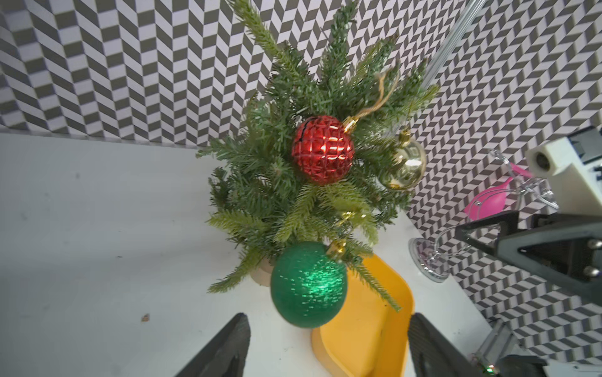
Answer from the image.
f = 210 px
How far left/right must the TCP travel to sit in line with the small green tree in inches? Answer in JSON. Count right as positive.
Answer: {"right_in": -1.5}
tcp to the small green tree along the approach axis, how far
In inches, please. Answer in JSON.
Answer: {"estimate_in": 5.3}
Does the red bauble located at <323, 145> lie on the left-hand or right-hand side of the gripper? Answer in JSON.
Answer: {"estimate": "right"}
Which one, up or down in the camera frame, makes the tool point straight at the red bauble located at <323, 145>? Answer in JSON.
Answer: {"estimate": "up"}
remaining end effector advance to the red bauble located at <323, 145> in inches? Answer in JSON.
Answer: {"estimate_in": 4.6}
